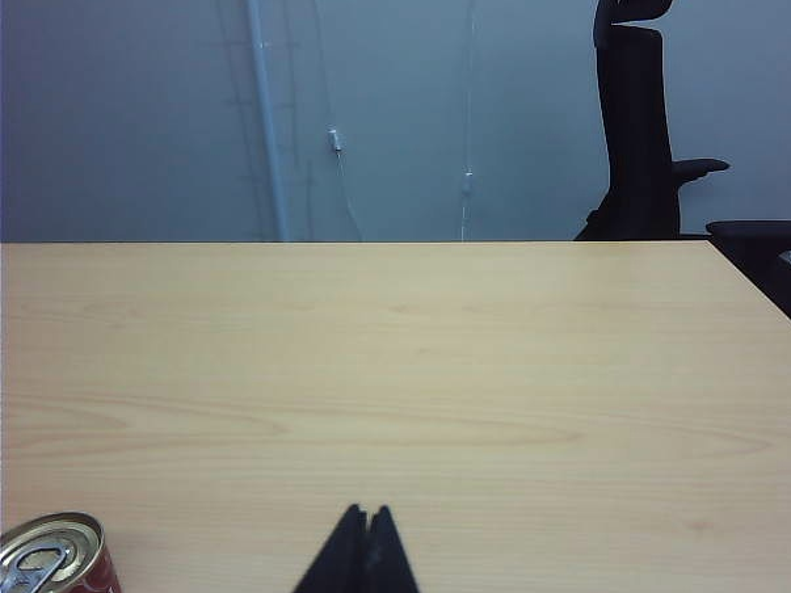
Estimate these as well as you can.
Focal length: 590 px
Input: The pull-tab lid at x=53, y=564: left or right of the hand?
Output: left
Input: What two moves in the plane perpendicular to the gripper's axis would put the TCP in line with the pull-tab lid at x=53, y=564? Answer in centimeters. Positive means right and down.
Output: [-15.5, 15.1]
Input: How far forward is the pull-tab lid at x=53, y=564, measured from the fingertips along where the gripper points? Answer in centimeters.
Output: 9.5
